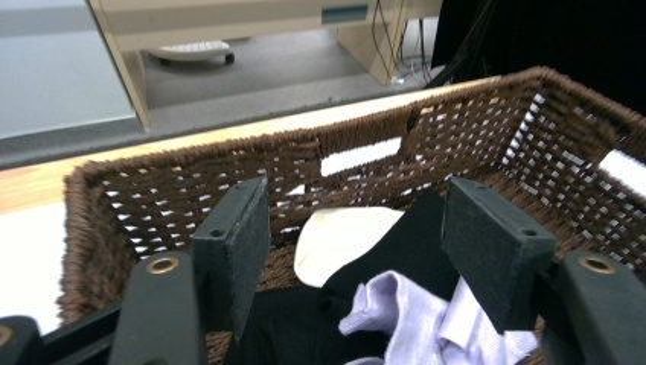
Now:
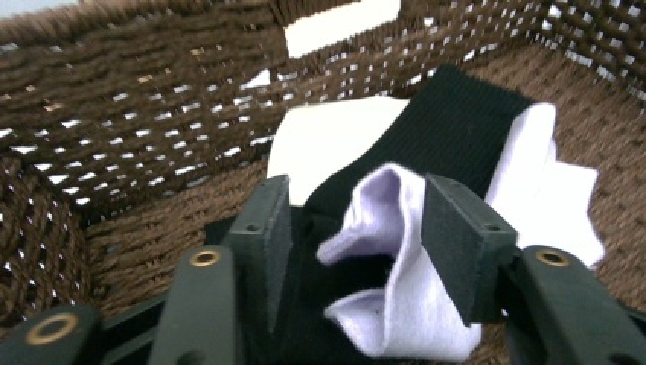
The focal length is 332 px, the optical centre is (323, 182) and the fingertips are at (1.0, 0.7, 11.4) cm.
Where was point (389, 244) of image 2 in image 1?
[387, 324]
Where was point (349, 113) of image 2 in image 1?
[358, 217]
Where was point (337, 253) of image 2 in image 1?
[352, 327]
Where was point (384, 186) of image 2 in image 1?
[386, 284]
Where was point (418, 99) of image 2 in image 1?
[409, 213]
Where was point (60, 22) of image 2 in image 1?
[189, 156]
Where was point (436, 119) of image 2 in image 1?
[422, 230]
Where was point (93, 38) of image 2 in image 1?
[202, 164]
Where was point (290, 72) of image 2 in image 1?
[319, 186]
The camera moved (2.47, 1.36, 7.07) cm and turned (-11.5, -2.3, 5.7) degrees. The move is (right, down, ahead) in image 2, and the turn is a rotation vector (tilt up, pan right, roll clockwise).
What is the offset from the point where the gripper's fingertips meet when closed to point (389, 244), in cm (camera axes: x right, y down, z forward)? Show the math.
Same point in image 1: (387, 324)
Lens distortion: small
With the camera's turn undone = (387, 324) rotated by (11.5, 2.3, -5.7) degrees = (407, 244)
Shift in x = 407 - 389 = 18 px
Pixels from centre = 407 - 323 = 84 px
Depth = (focal length × move right - pixels from centre × move ahead) / shift = (332 × 2.47 - 84 × 7.07) / 18 = (820.04 - 593.88) / 18 = 226.16 / 18 = 12.6 cm
Right of the camera = (x - centre x) × depth / focal length = (389 - 323) × 12.6 / 332 = 2.5 cm
Down from the camera = (y - centre y) × depth / focal length = (244 - 182) × 12.6 / 332 = 2.4 cm
From the fingertips = (right, down, depth) - fingertips = (2.5, 2.4, 12.6) - (1.0, 0.7, 11.4) = (1.5, 1.7, 1.2) cm
Between the fingers? no
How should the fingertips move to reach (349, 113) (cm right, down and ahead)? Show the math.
Same point in image 1: (358, 217)
Lens distortion: small
With the camera's turn undone = (358, 217) rotated by (11.5, 2.3, -5.7) degrees = (372, 146)
Shift in y = 146 - 113 = 33 px
Pixels from centre = 146 - 182 = -36 px
Depth = (focal length × move down - pixels from centre × move ahead) / shift = (332 × 1.36 - (-36) × 7.07) / 33 = (451.52 - (-254.52)) / 33 = 706.04 / 33 = 21.4 cm
Right of the camera = (x - centre x) × depth / focal length = (349 - 323) × 21.4 / 332 = 1.7 cm
Down from the camera = (y - centre y) × depth / focal length = (113 - 182) × 21.4 / 332 = -4.4 cm
From the fingertips = (right, down, depth) - fingertips = (1.7, -4.4, 21.4) - (1.0, 0.7, 11.4) = (0.7, -5.1, 10.0) cm
Between the fingers? no
